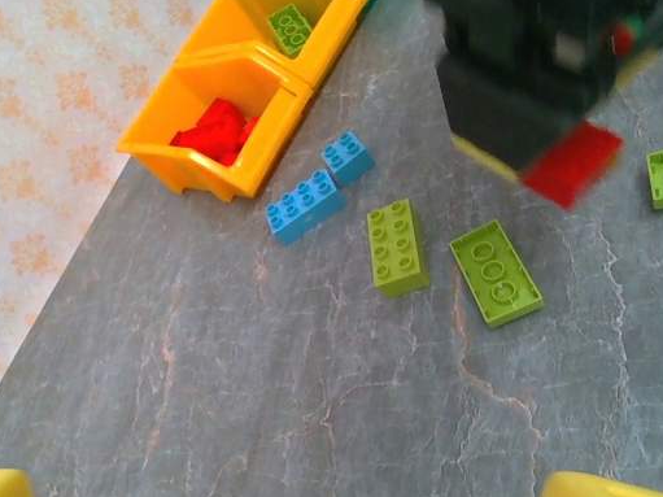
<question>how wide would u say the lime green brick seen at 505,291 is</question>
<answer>3.2 cm.</answer>
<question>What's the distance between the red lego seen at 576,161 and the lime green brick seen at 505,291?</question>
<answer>10.0 cm.</answer>
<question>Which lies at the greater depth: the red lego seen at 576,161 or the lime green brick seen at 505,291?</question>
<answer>The lime green brick.</answer>
